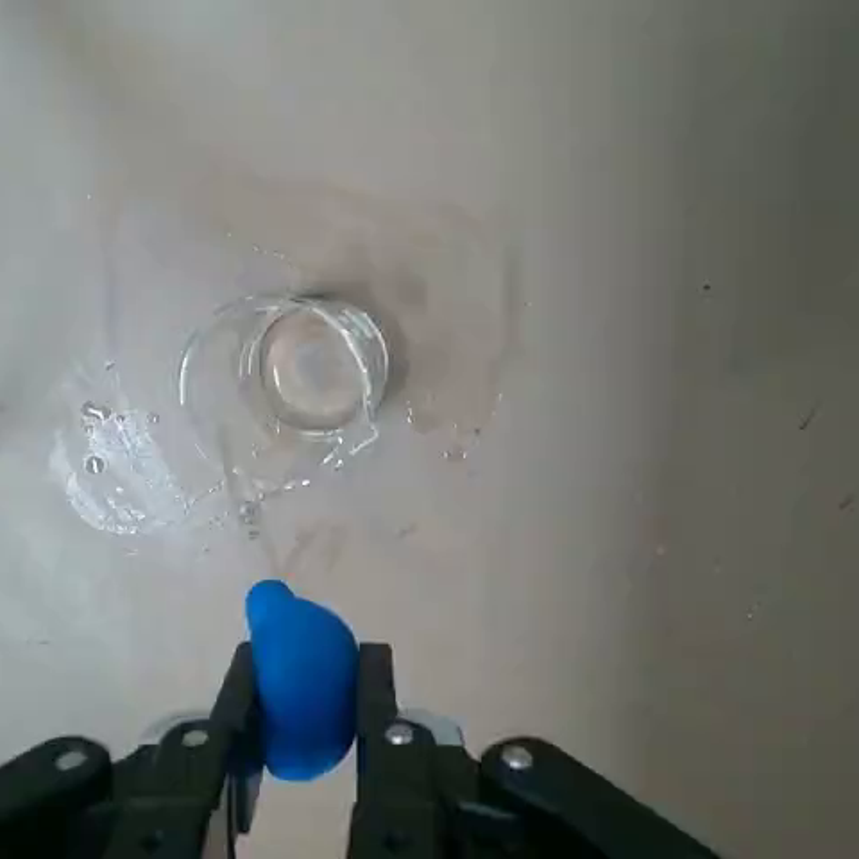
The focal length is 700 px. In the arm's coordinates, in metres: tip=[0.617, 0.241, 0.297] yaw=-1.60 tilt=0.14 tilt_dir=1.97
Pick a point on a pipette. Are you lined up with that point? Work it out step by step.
Pipette: at (301, 679)
Going straight down, the gripper lands at: (317, 675)
Error right in the image ≈ 0.002 m
Error up in the image ≈ 0.012 m
Image right, in the arm's axes = (cos(yaw), sin(yaw)) = (cos(-1.60), sin(-1.60)) = (-0.029, -1.000)
Image up, in the arm's axes = (-sin(yaw), cos(yaw)) = (1.000, -0.029)
Move = error right × image right + error up × image up = 0.002 × (-0.029, -1.000) + 0.012 × (1.000, -0.029) = (0.012, -0.002) m
Target = tip + move = (0.617, 0.241) + (0.012, -0.002) = (0.629, 0.239) m
Distance to move = √(0.012² + (-0.002)²) = 0.012 m
Lined up (within 0.02 m)? 0.012 < 0.02, so yes
